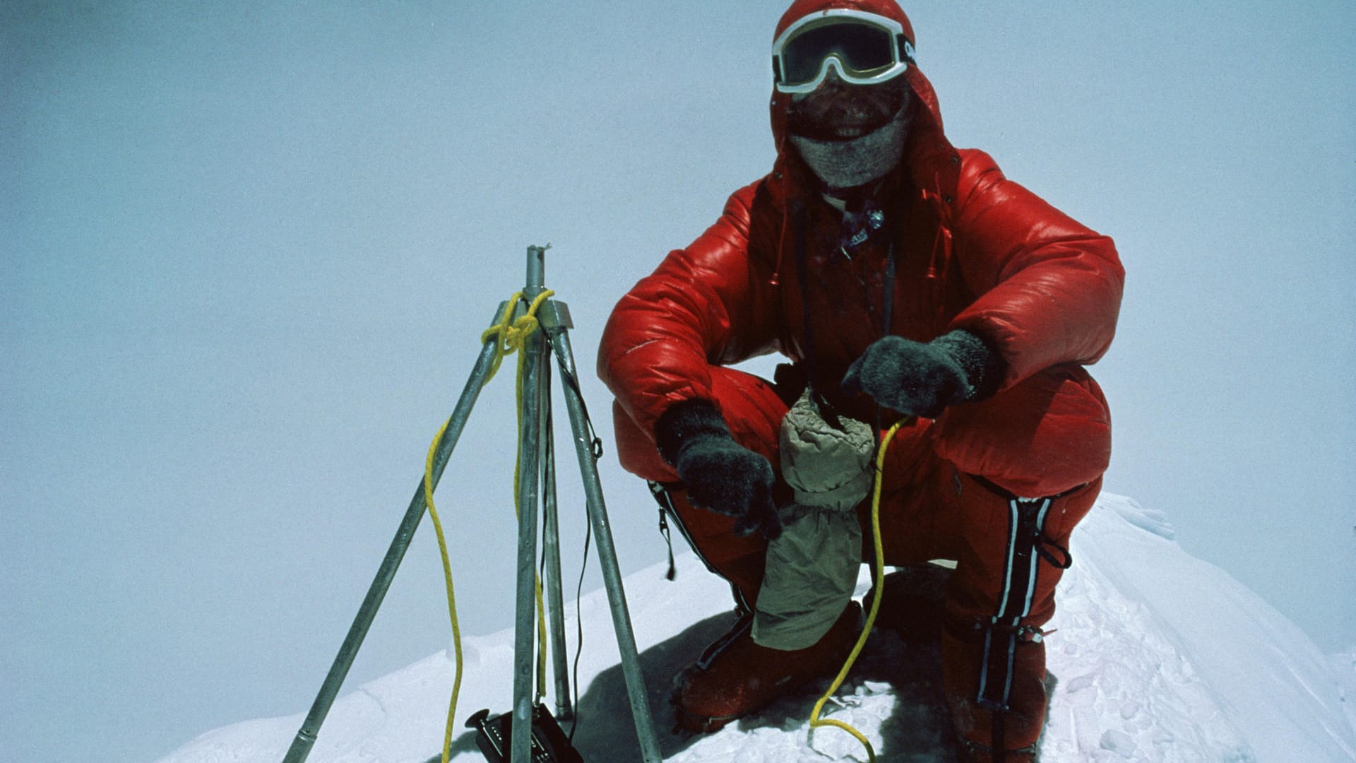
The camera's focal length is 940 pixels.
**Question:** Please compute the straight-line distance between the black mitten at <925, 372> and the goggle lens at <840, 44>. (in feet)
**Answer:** 1.9 ft.

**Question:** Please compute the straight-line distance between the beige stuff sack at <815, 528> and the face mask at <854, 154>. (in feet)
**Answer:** 1.8 ft.

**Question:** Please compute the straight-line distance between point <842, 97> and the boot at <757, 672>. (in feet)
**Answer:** 2.8 ft.

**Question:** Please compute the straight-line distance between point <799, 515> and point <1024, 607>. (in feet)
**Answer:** 1.1 ft.

